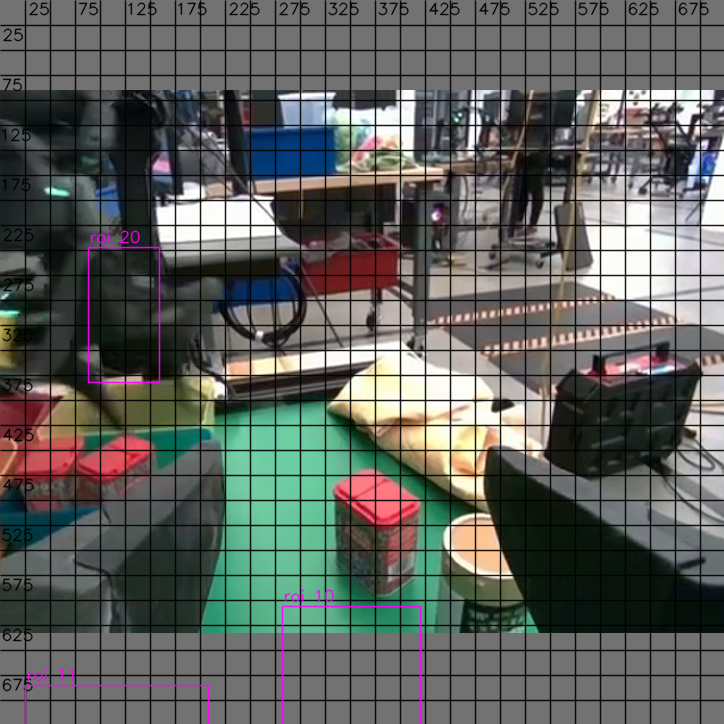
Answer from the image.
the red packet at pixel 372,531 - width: 7.2 cm.
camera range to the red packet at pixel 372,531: 41.2 cm.
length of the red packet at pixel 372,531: 10.4 cm.
